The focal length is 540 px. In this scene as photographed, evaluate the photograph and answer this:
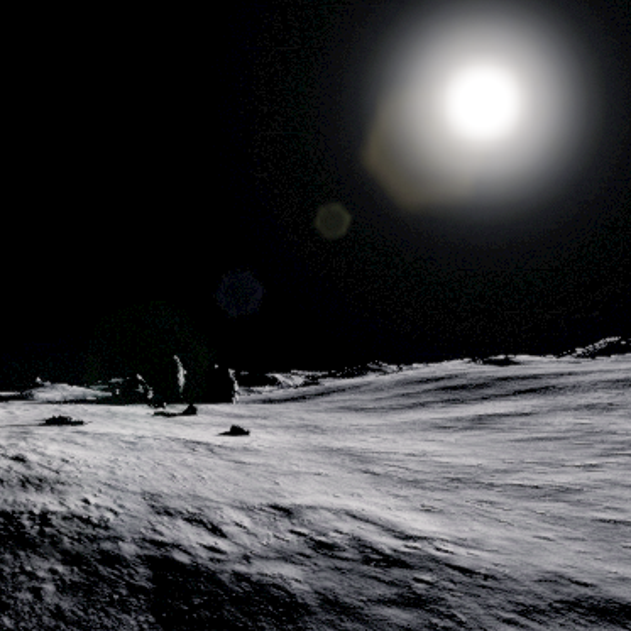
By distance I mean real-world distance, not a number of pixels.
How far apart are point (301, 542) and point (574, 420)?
126 ft

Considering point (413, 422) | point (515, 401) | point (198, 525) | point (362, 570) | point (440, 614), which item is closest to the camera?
point (440, 614)

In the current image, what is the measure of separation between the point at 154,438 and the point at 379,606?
24.0m

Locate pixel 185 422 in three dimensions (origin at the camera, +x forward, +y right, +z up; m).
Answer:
(53.35, -12.74, -10.12)

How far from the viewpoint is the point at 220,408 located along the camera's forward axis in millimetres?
78438

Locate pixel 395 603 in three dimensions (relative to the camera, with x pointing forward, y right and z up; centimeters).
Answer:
(1436, 190, -699)

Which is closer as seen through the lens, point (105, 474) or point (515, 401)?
point (105, 474)

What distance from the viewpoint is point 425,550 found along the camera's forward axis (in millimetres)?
17661

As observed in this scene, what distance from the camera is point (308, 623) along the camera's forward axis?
1341 cm

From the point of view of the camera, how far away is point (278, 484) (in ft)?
79.5

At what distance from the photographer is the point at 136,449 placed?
2936cm

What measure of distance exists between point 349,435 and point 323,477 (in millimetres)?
21109

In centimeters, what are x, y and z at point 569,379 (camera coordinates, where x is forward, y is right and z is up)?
(8146, 3635, -892)

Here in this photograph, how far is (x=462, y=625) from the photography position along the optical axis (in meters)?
13.4

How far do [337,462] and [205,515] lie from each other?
12829mm

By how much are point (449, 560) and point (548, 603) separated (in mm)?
3054

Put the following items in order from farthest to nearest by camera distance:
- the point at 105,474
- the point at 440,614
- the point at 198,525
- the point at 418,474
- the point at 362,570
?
the point at 418,474 > the point at 105,474 > the point at 198,525 > the point at 362,570 > the point at 440,614

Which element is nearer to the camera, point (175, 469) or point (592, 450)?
point (175, 469)

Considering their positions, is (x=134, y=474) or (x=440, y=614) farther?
(x=134, y=474)

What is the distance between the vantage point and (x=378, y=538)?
18.5 meters

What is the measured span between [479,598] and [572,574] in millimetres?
3230

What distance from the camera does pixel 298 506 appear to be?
21.4m

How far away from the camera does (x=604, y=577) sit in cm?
1582
